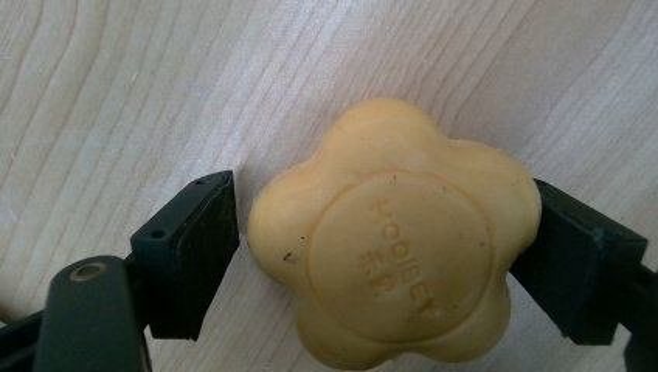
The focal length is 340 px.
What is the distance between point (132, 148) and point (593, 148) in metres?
0.14

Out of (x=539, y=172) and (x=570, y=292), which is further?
(x=539, y=172)

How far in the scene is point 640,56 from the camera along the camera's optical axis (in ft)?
0.30

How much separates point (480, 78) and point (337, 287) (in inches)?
2.84

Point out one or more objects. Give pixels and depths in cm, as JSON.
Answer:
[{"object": "yellow flower-shaped soap bar", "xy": [393, 239], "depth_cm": 6.1}, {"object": "wooden table", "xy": [117, 93], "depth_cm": 10.1}]

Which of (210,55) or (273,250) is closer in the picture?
(273,250)

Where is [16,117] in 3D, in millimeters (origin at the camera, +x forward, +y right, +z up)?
(105, -98, 22)

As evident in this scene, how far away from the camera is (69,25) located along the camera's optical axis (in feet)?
0.32

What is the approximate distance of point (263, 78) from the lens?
98 mm

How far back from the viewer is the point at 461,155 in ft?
0.22

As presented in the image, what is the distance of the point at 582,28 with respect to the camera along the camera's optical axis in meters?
0.09

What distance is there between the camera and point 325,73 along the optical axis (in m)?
0.10

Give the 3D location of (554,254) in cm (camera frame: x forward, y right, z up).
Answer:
(7.0, 4.7, -1.4)

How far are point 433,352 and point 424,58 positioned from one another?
75mm

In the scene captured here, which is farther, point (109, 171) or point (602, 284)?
point (109, 171)

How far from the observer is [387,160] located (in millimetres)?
63

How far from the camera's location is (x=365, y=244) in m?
0.06
